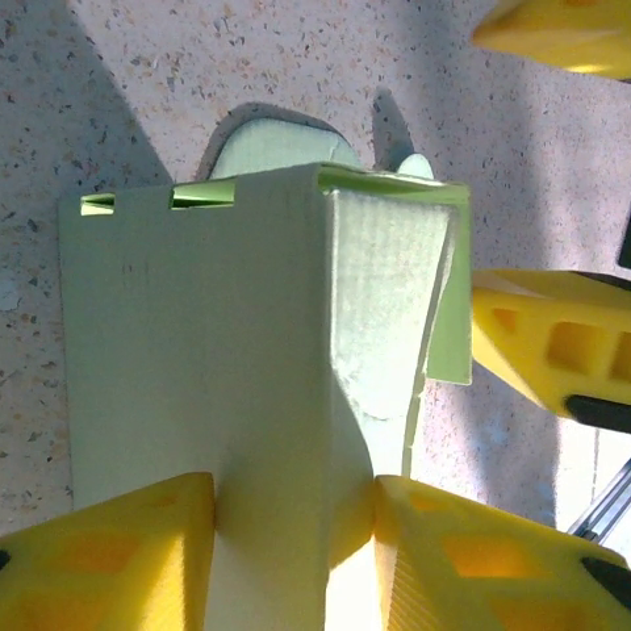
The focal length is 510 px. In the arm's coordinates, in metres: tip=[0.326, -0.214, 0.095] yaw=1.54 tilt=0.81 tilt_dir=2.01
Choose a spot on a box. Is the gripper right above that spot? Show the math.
Box: at (199, 355)
Where the gripper would land: (290, 502)
Error right in the picture ≈ -0.011 m
Error up in the picture ≈ 0.027 m
Picture right, in the arm's axes = (cos(yaw), sin(yaw)) = (cos(1.54), sin(1.54)) = (0.031, 1.000)
Picture up, in the arm's axes = (-sin(yaw), cos(yaw)) = (-1.000, 0.031)
Move = error right × picture right + error up × picture up = -0.011 × (0.031, 1.000) + 0.027 × (-1.000, 0.031) = (-0.027, -0.010) m
New position = tip + move = (0.326, -0.214) + (-0.027, -0.010) = (0.299, -0.224) m
Distance to move = √((-0.027)² + (-0.010)²) = 0.029 m
Lined up (within 0.02 m)? 0.029 ≥ 0.02, so no
